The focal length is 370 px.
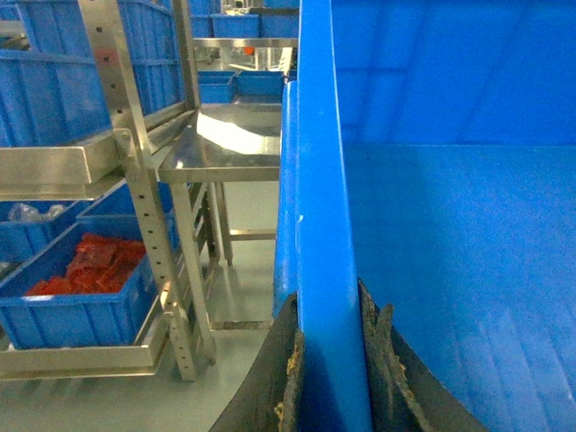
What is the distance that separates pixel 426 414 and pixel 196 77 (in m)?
1.39

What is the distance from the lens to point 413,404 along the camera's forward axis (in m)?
0.06

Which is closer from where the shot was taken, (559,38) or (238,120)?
(559,38)

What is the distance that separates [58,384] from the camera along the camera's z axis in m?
1.24

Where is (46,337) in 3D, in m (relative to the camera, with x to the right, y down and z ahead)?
(-0.640, 0.292, 0.927)

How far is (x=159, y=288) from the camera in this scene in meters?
0.97

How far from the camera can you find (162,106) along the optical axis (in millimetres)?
1124

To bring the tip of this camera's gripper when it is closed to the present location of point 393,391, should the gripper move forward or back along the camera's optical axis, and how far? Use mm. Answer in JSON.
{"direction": "back", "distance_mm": 34}

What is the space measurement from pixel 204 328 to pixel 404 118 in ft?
3.44

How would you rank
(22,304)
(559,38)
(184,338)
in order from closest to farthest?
1. (559,38)
2. (22,304)
3. (184,338)

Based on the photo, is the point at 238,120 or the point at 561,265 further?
the point at 238,120

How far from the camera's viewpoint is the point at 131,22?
892 millimetres

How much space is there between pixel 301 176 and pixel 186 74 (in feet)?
4.25

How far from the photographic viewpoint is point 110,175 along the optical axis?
29.39 inches

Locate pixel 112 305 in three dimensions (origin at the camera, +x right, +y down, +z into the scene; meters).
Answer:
(-0.454, 0.204, 0.897)

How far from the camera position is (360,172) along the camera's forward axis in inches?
12.08

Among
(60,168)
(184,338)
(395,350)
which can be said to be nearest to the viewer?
(395,350)

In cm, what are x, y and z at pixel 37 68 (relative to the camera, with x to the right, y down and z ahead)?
(-46.0, -27.4, 64.5)

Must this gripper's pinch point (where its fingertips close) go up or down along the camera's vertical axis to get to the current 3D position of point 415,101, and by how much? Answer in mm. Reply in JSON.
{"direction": "up", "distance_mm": 117}

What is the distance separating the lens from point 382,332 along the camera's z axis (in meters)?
0.08

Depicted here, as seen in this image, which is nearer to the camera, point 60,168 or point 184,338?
point 60,168

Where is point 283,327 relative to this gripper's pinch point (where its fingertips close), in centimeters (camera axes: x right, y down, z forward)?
(-1.2, 0.0, -2.3)

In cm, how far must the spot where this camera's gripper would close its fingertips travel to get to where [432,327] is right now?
16.9

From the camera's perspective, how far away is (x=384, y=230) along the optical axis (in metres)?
0.28

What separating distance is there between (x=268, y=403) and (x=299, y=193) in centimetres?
5.9

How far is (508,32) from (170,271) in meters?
0.89

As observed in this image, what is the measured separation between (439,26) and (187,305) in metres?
1.05
